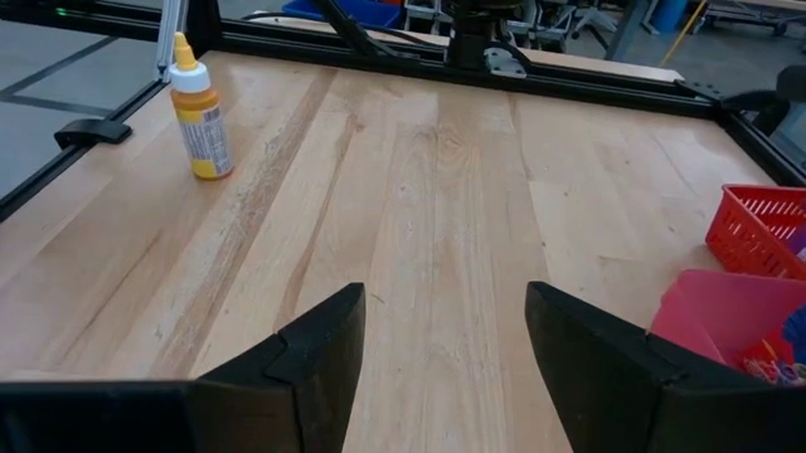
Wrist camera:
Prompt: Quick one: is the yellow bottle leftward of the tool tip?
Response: yes

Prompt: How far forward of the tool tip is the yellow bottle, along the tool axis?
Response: Approx. 9.3 inches.

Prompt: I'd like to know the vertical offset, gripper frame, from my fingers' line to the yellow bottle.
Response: It's 1.3 inches up.

